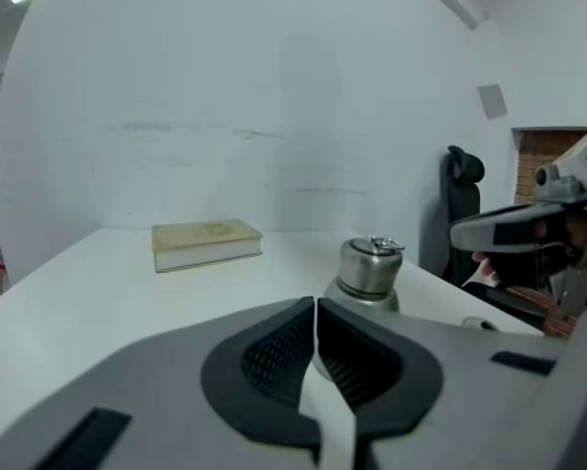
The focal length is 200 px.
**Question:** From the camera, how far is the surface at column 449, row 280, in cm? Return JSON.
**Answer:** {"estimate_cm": 74.3}

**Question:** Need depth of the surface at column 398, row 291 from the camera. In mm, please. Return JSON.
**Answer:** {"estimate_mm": 314}

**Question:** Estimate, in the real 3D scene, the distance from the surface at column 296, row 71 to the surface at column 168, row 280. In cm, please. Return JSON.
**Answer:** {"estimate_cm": 59.5}

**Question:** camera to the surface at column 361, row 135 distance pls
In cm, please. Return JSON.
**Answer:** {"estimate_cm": 57.4}

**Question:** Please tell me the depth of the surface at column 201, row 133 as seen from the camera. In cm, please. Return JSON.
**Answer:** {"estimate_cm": 44.1}

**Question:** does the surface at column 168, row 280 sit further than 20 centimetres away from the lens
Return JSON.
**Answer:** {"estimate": true}

